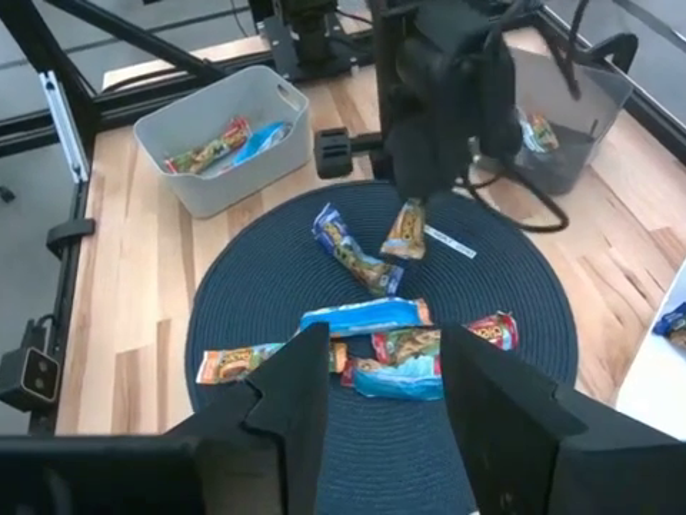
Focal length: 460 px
distant one of the point at (23, 253), the point at (39, 331): point at (23, 253)
larger camera distance the point at (192, 359) or the point at (199, 200): point at (199, 200)
depth of the point at (242, 212) (cm): 57.7
the point at (266, 162) / the point at (199, 200) distance (cm): 9.4
the point at (266, 162) observed depth (cm): 57.1
